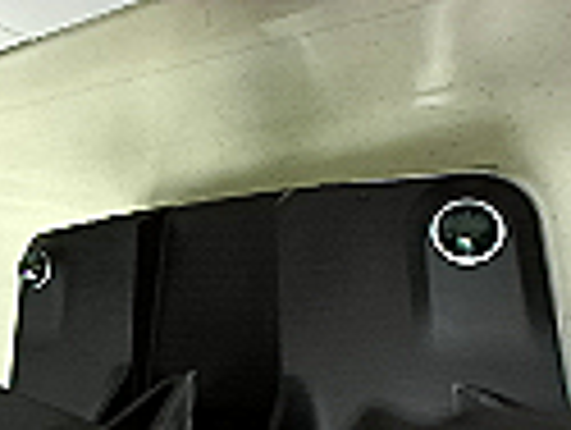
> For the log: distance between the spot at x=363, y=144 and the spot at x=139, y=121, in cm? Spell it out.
forty-eight centimetres
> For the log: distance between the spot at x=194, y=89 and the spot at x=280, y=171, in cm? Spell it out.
twenty-six centimetres
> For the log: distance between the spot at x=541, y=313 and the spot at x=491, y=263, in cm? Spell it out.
five centimetres
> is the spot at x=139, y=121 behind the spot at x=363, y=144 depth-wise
yes
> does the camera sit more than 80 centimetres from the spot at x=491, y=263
no
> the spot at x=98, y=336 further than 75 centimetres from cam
no
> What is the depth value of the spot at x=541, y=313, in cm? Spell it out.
thirty-three centimetres
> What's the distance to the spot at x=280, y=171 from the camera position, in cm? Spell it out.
seventy-four centimetres
